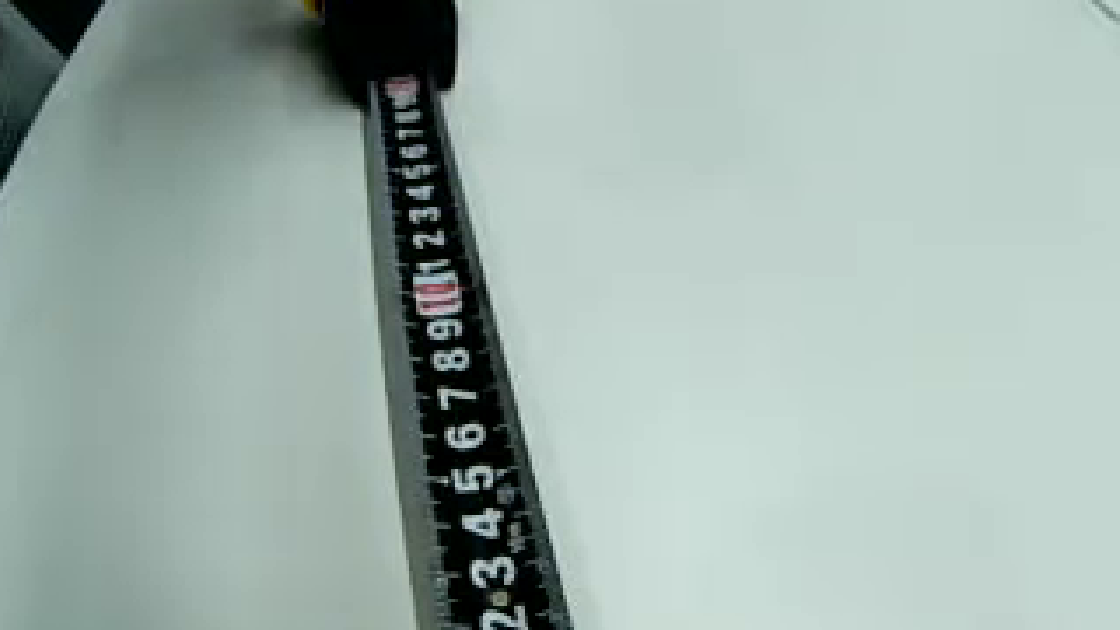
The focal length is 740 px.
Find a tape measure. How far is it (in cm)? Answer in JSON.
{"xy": [495, 610], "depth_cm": 12.6}
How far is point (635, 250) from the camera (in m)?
0.199
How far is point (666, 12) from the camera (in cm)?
28.5
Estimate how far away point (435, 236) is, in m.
0.190
